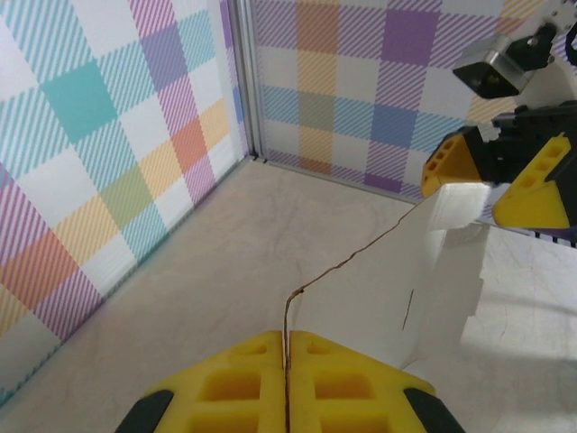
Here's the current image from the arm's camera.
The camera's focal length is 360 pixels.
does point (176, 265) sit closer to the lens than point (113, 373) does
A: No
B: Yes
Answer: A
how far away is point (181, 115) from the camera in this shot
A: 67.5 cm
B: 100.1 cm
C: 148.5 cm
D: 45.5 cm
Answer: A
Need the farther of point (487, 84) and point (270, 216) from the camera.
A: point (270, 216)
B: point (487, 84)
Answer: A
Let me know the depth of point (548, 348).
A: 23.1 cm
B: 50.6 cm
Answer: B
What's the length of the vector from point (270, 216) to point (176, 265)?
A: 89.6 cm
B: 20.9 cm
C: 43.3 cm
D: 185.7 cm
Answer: B
